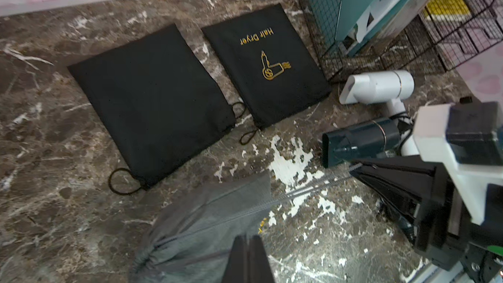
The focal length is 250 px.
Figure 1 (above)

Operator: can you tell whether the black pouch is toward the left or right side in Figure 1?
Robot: left
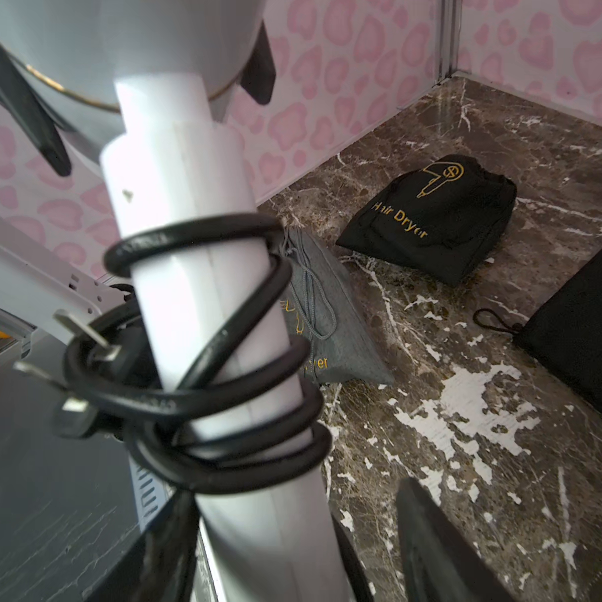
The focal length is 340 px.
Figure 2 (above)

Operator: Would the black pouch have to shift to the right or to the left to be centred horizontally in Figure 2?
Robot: left
